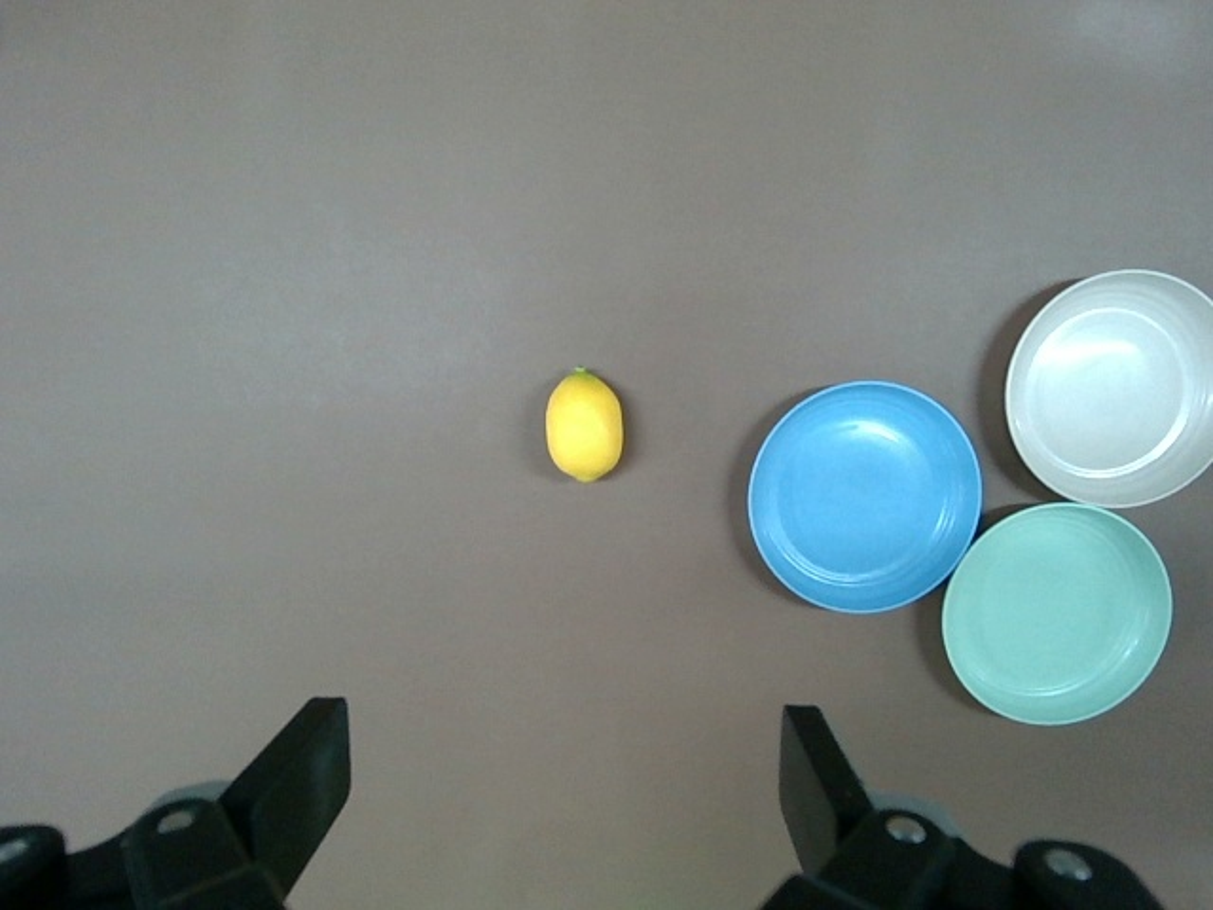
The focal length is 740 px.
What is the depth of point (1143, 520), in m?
0.64
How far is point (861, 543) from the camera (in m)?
0.64
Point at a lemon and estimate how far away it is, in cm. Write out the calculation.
Pixel: (582, 406)
Endpoints: (584, 368), (584, 480)
Apparent size = 480 − 368 = 112 px
Actual size ≈ 9.1 cm
Depth = focal length × actual size / apparent size = 740 × 9.1 / 112 = 60.1 cm
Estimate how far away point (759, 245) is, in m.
0.62
